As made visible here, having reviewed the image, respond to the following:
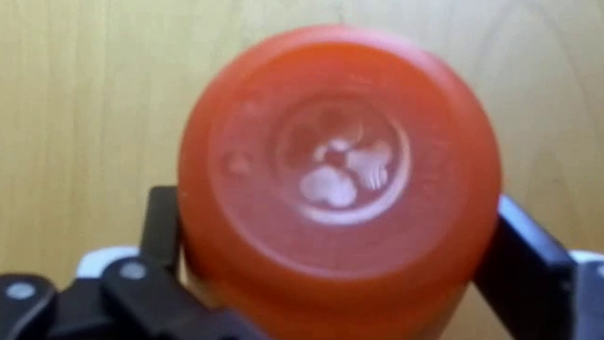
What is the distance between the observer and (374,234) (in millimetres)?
132

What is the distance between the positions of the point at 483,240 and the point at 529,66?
133 mm

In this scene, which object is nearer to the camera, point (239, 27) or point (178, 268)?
point (178, 268)

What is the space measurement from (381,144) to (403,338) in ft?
0.13

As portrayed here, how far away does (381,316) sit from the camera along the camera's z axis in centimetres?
13.0

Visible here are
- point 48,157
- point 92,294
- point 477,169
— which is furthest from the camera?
point 48,157

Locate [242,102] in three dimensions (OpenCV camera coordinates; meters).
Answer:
(-0.013, -0.014, 0.142)

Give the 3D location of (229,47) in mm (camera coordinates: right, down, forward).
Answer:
(-29, -49, 267)

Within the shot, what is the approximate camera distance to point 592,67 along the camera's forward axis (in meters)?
0.25

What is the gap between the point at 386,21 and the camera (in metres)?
0.26

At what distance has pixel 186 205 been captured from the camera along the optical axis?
0.445 ft

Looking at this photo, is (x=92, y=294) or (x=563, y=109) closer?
(x=92, y=294)

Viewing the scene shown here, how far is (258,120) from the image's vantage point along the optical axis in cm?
14.0

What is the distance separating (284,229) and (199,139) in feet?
0.09

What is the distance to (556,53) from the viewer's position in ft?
0.83

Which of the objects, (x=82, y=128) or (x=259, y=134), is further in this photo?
(x=82, y=128)

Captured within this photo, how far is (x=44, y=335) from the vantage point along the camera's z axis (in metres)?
0.10

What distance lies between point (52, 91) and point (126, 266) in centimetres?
17.5

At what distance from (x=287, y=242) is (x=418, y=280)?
2.5cm

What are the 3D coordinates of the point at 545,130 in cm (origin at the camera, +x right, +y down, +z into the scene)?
(8.1, -1.3, 24.5)

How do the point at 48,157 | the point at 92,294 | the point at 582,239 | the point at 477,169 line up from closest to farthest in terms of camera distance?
1. the point at 92,294
2. the point at 477,169
3. the point at 582,239
4. the point at 48,157

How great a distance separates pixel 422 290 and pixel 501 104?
5.31 inches

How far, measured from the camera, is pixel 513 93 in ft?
0.82
